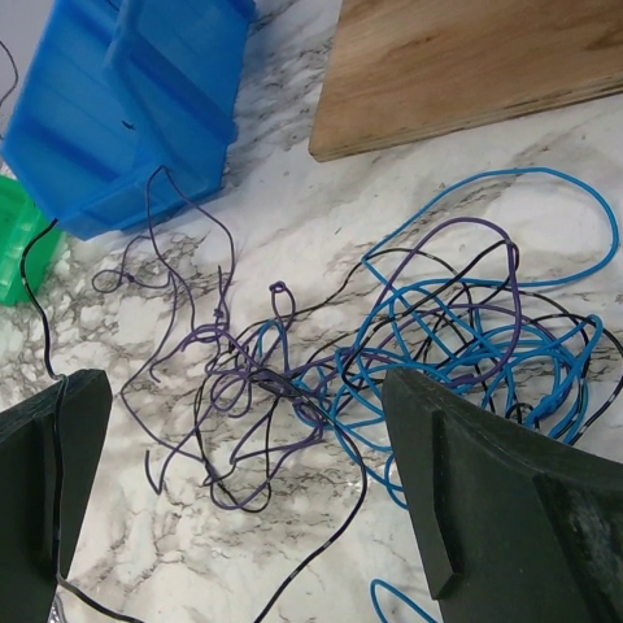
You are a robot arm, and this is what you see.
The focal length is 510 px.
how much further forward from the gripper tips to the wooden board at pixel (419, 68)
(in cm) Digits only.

20.6

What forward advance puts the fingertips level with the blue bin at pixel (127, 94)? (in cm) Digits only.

22.6

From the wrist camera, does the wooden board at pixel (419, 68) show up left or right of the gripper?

right

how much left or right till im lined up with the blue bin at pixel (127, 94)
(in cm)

7.7 to the left

